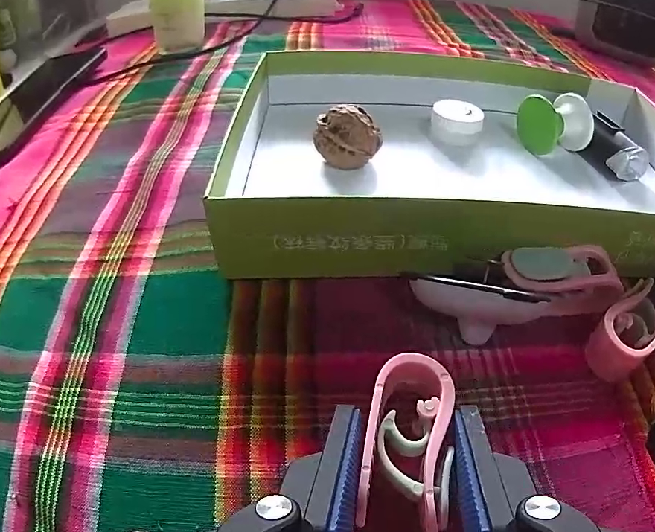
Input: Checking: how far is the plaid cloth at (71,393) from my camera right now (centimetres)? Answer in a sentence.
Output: The camera is separated from the plaid cloth at (71,393) by 13.5 cm.
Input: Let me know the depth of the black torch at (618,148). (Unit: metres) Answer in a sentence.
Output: The black torch at (618,148) sits 0.206 m from the camera.
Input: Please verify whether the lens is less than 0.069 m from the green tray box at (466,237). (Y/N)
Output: N
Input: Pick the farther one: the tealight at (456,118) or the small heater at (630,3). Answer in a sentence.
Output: Given the tealight at (456,118) and the small heater at (630,3), the farther one from the lens is the small heater.
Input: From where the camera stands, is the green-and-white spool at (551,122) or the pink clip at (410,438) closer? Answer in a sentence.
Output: Of the green-and-white spool at (551,122) and the pink clip at (410,438), the camera is closer to the pink clip.
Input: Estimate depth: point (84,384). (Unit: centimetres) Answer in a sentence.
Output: Along the camera's viewing axis, point (84,384) is 13.8 cm out.
